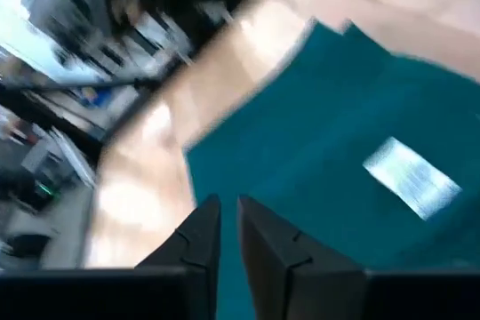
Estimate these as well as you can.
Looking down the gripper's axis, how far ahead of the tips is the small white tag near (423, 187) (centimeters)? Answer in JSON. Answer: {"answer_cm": 5.8}
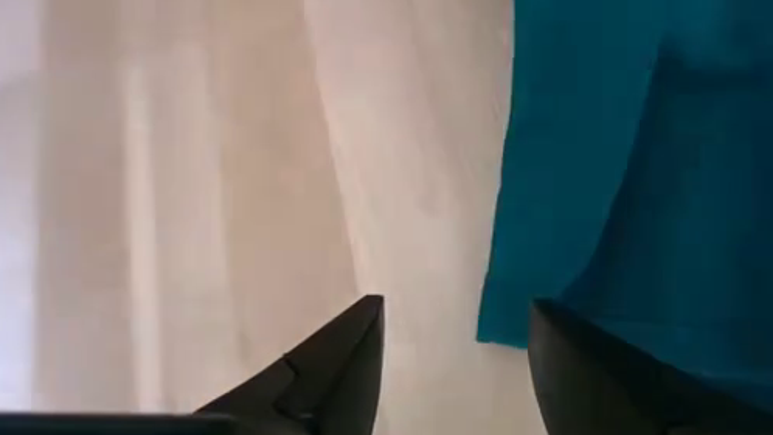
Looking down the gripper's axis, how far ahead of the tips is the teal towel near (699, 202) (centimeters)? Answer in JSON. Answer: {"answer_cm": 5.5}
